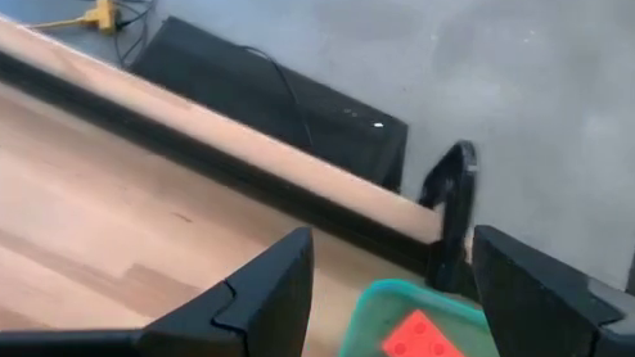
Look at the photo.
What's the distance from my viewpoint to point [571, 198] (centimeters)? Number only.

111.2

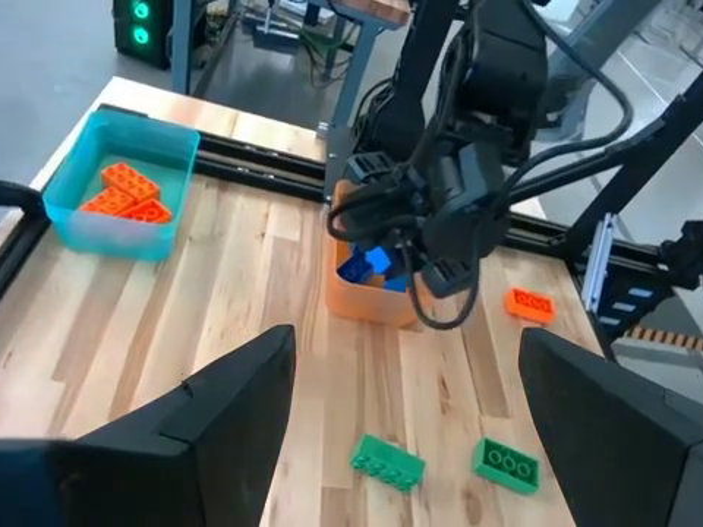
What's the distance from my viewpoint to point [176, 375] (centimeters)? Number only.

46.5

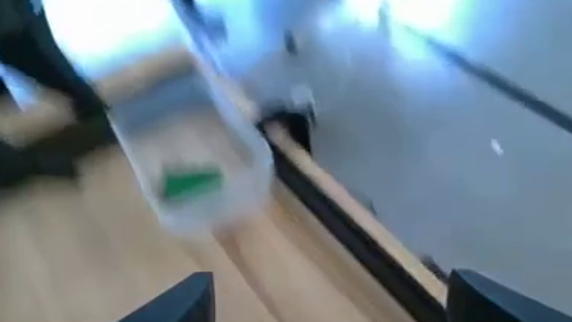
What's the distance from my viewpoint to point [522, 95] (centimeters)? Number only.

193.1

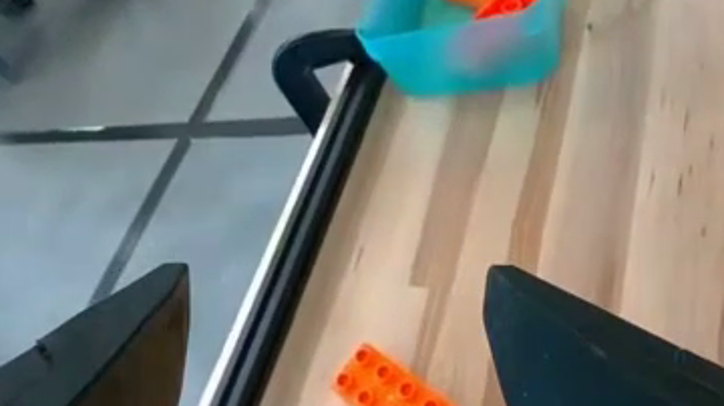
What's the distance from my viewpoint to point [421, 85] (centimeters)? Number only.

47.0

